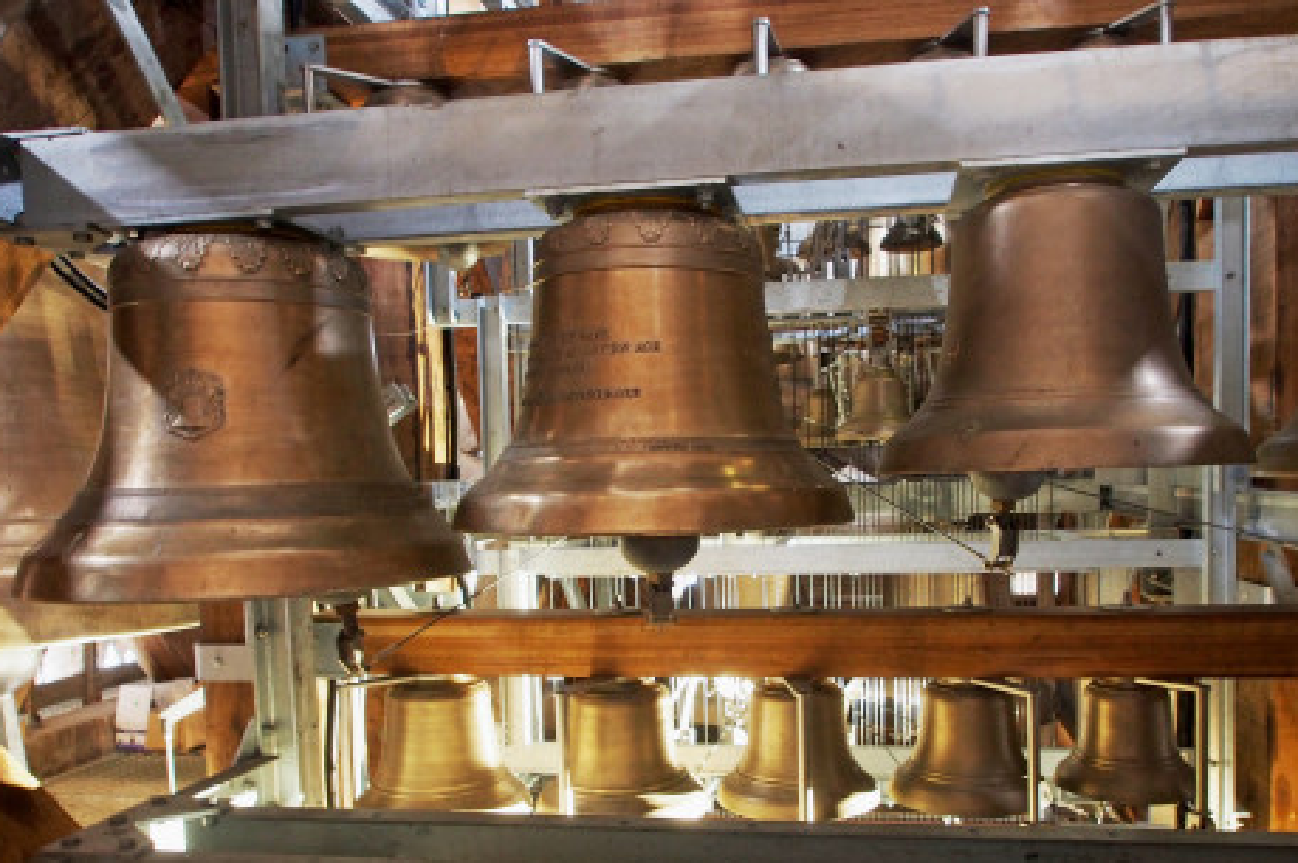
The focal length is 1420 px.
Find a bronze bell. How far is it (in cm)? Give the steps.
Location: (238, 435)
Edges: (221, 593), (266, 232)
Apparent span = √((266 − 221)² + (593 − 232)²) = 364 px
True span ≈ 47.8 cm
Depth = focal length × true span ÷ apparent span = 1420 × 47.8 ÷ 364 = 186.5 cm
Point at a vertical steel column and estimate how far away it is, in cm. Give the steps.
Location: (1226, 475)
Edges: (1220, 824), (1231, 198)
Apparent span = √((1231 − 1220)² + (824 − 198)²) = 626 px
True span ≈ 155.2 cm
Depth = focal length × true span ÷ apparent span = 1420 × 155.2 ÷ 626 = 352.1 cm
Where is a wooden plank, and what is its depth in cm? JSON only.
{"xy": [870, 641], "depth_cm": 267.9}
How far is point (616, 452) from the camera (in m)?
1.803
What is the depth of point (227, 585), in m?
1.768
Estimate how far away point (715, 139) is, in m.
1.772
